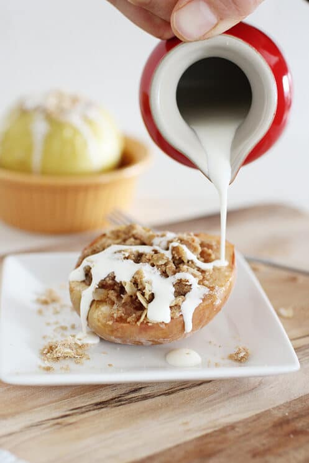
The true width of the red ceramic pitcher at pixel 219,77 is 7.1 cm.
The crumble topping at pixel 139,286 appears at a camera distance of 42.9 cm.
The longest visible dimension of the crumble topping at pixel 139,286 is 6.8 cm.
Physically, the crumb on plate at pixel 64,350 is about 2.2 cm in length.
